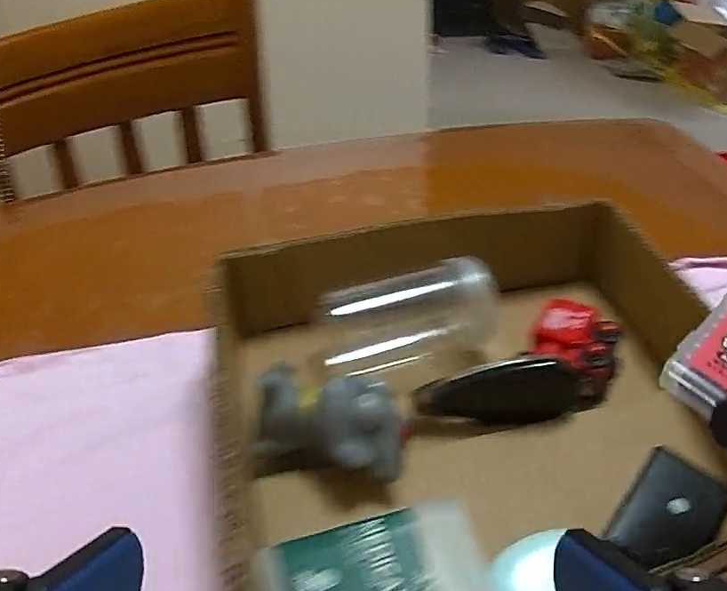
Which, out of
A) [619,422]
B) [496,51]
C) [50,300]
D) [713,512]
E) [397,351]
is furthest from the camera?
[496,51]

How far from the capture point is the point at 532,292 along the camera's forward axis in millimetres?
429

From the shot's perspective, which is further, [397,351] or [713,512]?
[397,351]

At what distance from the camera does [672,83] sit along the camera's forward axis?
9.798 ft

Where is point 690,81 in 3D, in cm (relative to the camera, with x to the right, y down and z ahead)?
(161.9, -111.2, 290.6)

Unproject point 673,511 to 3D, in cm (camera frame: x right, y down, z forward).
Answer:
(14.7, 9.8, 27.6)

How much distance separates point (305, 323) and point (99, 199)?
292 mm

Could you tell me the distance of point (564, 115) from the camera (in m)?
2.585

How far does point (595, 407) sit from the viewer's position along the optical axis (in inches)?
13.48

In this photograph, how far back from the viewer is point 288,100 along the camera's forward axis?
2.109m

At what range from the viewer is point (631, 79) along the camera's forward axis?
300.7 cm

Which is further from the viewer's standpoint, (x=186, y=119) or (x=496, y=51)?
(x=496, y=51)

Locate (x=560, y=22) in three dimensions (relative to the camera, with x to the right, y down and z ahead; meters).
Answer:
(1.139, -1.618, 3.523)

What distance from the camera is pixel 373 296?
0.348 meters

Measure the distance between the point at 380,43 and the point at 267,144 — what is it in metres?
1.380

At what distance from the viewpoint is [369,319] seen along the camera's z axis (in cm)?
34.7

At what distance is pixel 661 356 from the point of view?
1.188 feet

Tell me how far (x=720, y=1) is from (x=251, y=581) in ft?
12.733

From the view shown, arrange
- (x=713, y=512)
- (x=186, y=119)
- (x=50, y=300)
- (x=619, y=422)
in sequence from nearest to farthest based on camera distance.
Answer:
(x=713, y=512) < (x=619, y=422) < (x=50, y=300) < (x=186, y=119)

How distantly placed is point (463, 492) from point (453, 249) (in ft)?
0.516

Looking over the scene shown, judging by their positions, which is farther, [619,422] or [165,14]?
[165,14]

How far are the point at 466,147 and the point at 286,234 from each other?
0.219 metres

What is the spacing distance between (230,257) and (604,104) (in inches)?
106.97
